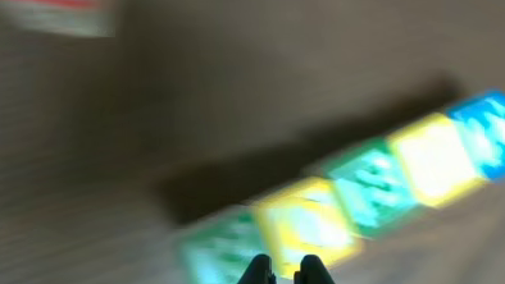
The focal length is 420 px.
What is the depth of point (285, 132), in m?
0.190
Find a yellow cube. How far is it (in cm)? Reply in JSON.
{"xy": [303, 223], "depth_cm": 15.6}
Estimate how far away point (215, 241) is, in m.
0.147
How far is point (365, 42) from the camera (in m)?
0.206
